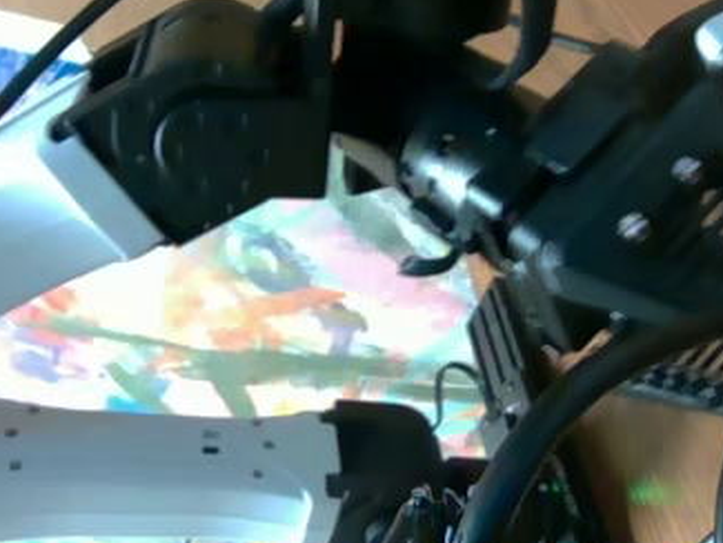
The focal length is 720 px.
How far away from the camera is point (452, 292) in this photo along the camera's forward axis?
111.3 cm

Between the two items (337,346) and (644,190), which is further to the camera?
(337,346)

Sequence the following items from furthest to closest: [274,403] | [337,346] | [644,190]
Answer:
[274,403] > [337,346] > [644,190]

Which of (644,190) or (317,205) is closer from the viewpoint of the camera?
(644,190)

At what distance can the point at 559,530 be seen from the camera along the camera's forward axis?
41.8 cm

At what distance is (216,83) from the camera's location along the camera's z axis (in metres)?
0.228

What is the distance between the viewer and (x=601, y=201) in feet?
0.567

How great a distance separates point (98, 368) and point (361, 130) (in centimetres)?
101.2

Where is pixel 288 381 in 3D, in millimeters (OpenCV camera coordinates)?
(-118, 186, 1227)

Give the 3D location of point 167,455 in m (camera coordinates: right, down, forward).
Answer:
(-0.094, 0.091, 0.366)

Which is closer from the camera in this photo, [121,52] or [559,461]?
[121,52]

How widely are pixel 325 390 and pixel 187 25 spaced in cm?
104.5

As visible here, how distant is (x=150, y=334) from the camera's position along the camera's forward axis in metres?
1.129

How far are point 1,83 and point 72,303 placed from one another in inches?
13.23

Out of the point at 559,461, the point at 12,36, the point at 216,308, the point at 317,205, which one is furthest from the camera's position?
the point at 216,308

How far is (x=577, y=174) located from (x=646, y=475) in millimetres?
279

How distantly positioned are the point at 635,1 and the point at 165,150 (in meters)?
0.397

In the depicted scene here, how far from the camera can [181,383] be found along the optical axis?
3.962 ft

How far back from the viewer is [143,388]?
120.7 centimetres

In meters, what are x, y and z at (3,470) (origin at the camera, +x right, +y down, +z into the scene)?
(-0.157, 0.089, 0.336)

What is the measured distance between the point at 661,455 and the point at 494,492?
34.3 centimetres

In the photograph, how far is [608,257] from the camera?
17.0 centimetres

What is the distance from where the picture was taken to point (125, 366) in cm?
116.7
